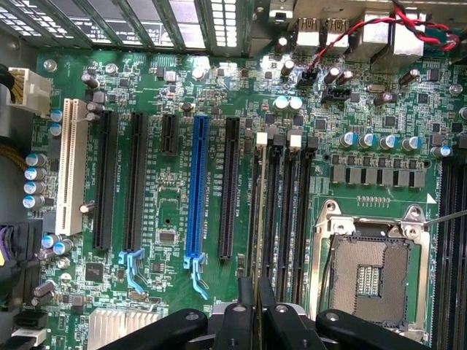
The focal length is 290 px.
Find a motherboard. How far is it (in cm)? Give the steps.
Position in the image: (209, 171)
Edges: (25, 199), (438, 204)
Size in the image = √((438 - 25)² + (204 - 199)²) = 413 px
Real size ≈ 27.2 cm
Distance = focal length · real size / size in the image = 290 · 27.2 / 413 = 19.1 cm
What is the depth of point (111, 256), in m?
0.193
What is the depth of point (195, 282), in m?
0.179
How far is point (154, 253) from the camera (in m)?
0.192
